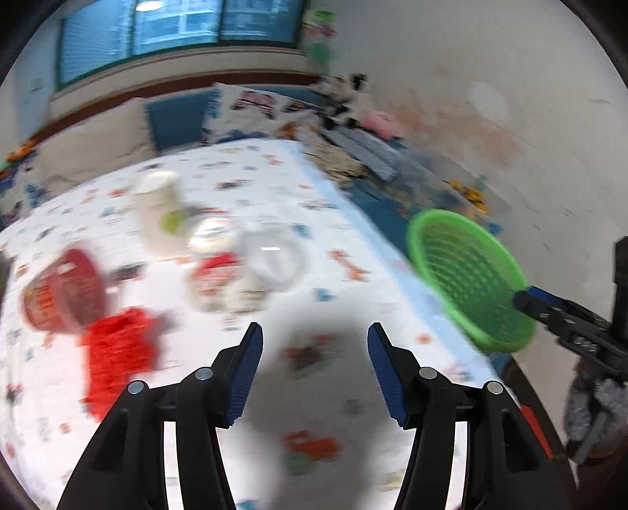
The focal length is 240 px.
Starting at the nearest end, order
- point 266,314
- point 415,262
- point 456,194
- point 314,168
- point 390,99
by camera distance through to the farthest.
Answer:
1. point 266,314
2. point 415,262
3. point 314,168
4. point 456,194
5. point 390,99

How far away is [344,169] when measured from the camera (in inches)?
40.17

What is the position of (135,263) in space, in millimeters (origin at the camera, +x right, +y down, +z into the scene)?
(-204, -4, 223)

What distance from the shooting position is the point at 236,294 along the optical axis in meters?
0.181

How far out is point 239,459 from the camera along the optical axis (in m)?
0.127

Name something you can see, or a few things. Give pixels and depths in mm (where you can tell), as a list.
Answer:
- white cup (157,212): 198 mm
- clear lid (275,255)
- crumpled wrapper (216,271): 175 mm
- red bowl (63,294)
- red mesh scrap (118,353)
- patterned tablecloth (334,220): 324 mm

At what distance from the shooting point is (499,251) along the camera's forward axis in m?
0.365

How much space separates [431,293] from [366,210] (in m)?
0.700

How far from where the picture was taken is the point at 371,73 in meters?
1.016

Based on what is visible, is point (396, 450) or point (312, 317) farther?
point (312, 317)

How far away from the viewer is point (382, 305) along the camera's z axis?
0.241 m

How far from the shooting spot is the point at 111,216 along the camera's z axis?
0.266 meters

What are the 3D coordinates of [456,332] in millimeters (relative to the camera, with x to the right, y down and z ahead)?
(158, 72, 226)

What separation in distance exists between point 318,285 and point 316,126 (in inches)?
45.33

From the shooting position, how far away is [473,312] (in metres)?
0.422

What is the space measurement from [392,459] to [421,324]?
0.140m

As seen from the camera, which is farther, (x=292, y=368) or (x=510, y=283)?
(x=510, y=283)

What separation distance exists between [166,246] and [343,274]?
0.196m
